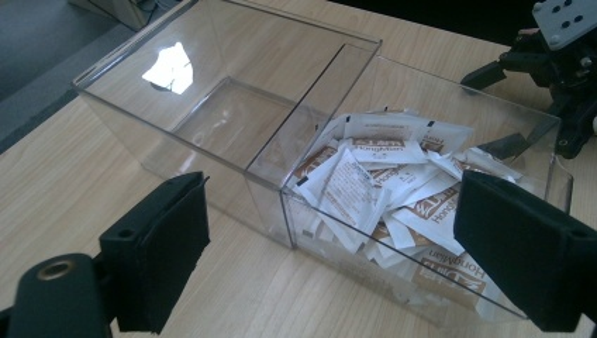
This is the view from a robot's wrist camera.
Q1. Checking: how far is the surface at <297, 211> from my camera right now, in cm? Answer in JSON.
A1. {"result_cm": 21.7}

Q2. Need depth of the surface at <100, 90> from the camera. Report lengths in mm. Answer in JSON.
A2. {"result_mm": 247}

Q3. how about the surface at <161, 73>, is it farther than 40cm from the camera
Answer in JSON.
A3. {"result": false}

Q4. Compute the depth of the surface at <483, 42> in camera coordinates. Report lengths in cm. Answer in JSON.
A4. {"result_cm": 40.3}

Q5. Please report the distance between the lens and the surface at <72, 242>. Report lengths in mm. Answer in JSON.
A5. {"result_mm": 276}

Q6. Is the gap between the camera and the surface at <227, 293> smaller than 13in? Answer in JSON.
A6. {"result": true}

